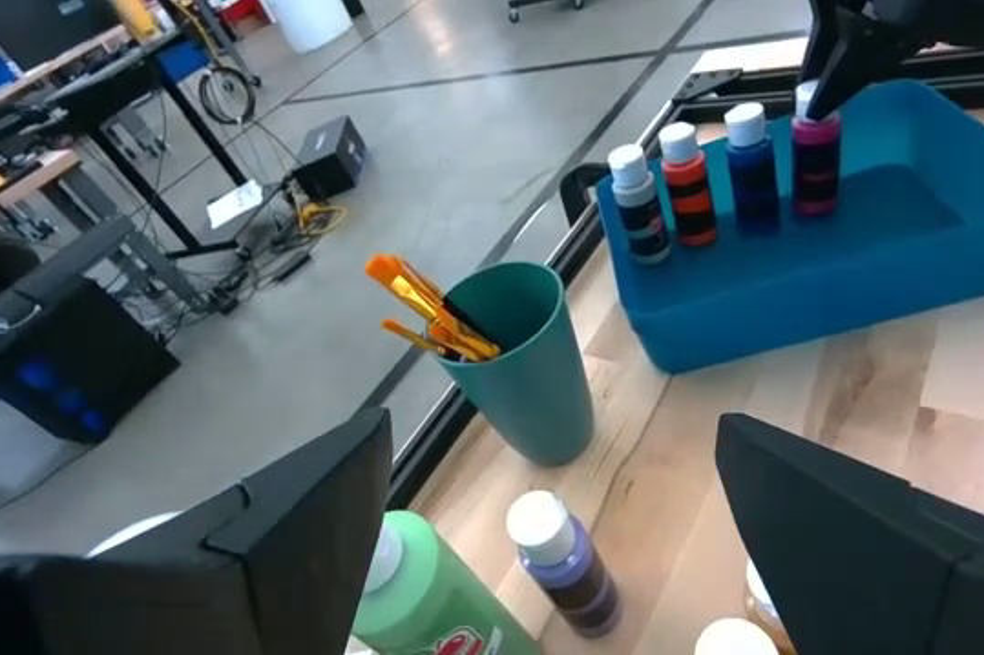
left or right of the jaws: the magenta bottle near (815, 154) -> right
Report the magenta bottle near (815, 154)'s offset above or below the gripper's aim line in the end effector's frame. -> 3.1 cm up
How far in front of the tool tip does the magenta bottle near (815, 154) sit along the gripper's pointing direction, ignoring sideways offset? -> 36.0 cm
